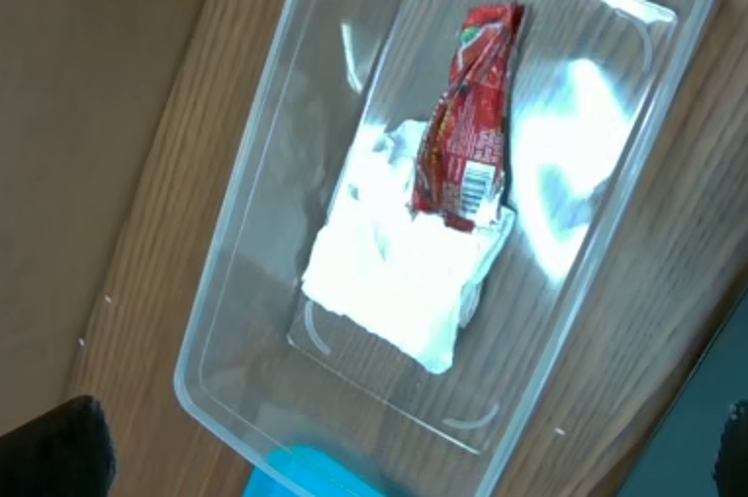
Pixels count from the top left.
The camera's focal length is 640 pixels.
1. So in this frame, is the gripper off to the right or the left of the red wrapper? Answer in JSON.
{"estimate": "left"}
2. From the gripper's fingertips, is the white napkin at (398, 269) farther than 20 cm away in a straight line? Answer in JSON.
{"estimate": true}
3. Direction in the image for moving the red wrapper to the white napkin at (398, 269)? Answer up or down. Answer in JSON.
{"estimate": "down"}
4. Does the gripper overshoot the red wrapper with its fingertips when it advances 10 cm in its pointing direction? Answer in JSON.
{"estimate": false}
